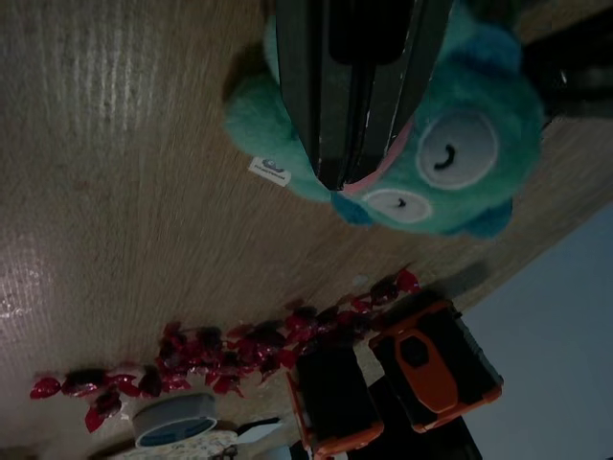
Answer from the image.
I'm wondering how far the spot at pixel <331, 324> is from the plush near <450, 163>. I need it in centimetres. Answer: about 21.3 centimetres
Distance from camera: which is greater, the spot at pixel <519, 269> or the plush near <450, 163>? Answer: the spot at pixel <519, 269>
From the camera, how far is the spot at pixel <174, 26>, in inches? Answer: about 4.2 inches
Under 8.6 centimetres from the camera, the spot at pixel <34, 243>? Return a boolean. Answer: false
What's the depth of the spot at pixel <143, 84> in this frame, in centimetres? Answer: about 11.4 centimetres
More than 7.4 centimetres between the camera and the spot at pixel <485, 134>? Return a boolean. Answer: true
